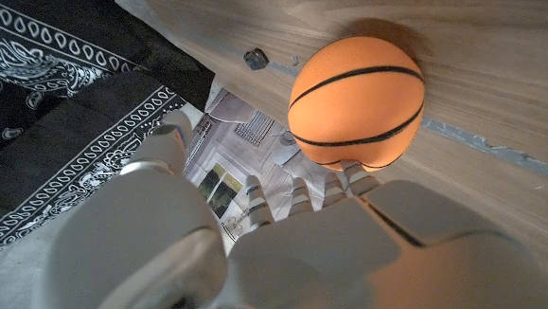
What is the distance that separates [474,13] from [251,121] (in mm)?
648

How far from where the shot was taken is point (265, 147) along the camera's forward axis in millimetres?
678

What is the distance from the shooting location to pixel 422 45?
173mm

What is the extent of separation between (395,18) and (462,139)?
0.434ft

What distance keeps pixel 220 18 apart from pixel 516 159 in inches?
17.05

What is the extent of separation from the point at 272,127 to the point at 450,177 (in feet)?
1.630

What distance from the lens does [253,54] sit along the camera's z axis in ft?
1.233

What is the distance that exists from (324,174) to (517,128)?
15.23 inches

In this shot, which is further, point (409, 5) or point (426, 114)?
point (426, 114)

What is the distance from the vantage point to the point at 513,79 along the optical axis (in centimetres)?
14.7

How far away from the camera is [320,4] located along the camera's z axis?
0.692 ft

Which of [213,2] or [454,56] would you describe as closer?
[454,56]

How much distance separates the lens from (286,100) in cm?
47.1

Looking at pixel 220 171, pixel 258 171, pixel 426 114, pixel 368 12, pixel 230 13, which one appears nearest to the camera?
pixel 368 12

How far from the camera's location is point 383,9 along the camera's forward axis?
0.172 meters

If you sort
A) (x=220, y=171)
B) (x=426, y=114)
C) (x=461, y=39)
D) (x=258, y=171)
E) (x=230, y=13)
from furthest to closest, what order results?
(x=220, y=171)
(x=258, y=171)
(x=230, y=13)
(x=426, y=114)
(x=461, y=39)

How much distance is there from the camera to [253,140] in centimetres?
71.3

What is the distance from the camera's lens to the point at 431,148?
0.844 feet

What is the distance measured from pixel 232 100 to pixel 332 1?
0.665 m

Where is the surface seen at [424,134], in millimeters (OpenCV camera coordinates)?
(171, -21, 246)

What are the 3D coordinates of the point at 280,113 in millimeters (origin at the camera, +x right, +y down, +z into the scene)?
(17, -102, 576)

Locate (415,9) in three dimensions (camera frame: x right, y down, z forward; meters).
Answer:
(0.101, -0.095, 0.157)

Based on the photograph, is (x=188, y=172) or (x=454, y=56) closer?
(x=454, y=56)
